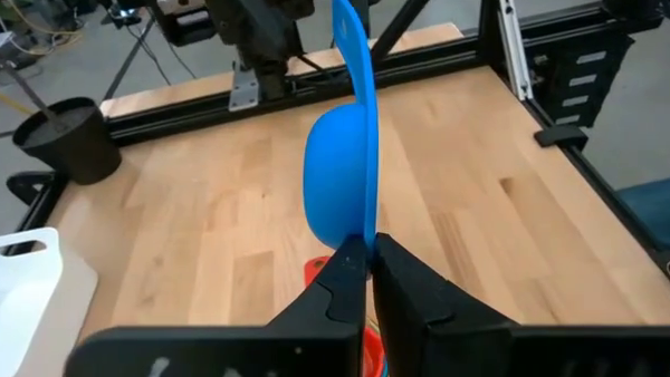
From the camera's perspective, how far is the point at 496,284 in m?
0.354

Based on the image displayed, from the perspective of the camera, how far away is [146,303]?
411mm

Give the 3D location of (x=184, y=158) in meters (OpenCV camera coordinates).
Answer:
(-0.243, -0.048, 0.586)

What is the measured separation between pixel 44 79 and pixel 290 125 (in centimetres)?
381.4

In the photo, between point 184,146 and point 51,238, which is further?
point 184,146

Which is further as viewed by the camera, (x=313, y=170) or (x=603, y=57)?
(x=603, y=57)

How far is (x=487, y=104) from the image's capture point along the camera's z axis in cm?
54.6

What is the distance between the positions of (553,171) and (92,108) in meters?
0.661

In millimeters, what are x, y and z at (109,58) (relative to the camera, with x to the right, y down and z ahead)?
(-2074, -1199, 3326)

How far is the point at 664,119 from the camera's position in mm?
1633

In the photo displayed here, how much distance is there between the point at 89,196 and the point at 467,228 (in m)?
0.557

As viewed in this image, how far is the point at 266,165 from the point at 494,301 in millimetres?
352

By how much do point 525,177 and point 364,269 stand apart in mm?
423

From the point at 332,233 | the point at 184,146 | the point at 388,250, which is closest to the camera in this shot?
the point at 388,250

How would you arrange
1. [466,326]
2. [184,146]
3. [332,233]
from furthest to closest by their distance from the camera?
1. [184,146]
2. [332,233]
3. [466,326]

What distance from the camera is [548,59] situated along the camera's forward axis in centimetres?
62.3

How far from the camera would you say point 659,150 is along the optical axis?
1.519 meters

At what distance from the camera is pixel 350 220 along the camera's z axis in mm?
107

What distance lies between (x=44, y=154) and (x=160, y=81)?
2574 millimetres

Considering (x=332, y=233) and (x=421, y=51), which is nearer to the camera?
(x=332, y=233)

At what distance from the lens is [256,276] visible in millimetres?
412

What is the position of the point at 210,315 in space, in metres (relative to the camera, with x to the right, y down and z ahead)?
(-0.134, 0.137, 0.388)

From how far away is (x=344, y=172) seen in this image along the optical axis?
105 mm
